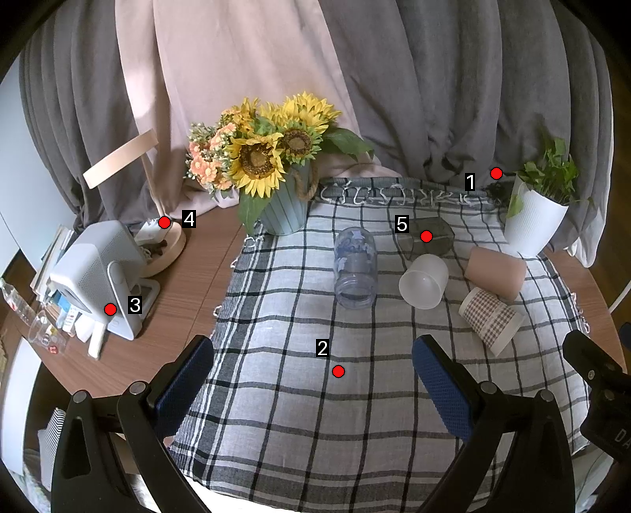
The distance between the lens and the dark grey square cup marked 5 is 383 mm.
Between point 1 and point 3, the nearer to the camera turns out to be point 3.
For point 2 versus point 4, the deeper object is point 4.
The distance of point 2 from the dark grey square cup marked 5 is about 264 mm.
